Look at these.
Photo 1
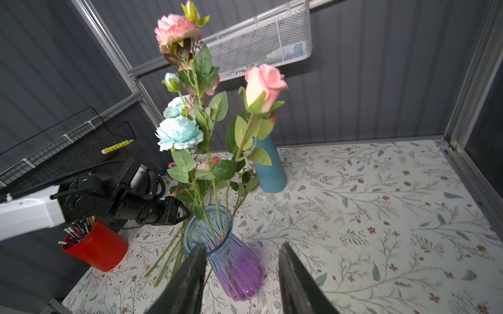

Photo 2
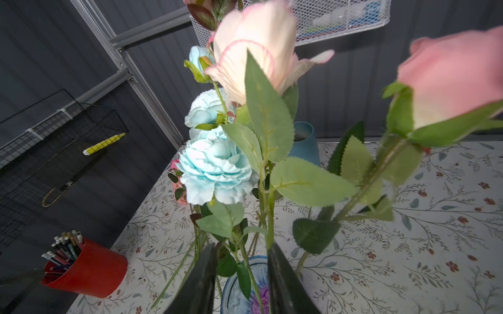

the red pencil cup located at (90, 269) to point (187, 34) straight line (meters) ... 0.675
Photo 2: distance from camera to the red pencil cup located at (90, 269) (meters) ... 0.448
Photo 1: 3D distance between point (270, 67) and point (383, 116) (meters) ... 0.597
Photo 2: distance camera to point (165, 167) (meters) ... 0.900
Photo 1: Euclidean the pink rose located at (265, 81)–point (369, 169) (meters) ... 0.526
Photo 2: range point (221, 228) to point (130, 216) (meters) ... 0.731
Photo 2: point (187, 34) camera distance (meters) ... 0.559
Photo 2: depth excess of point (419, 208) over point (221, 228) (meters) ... 0.226
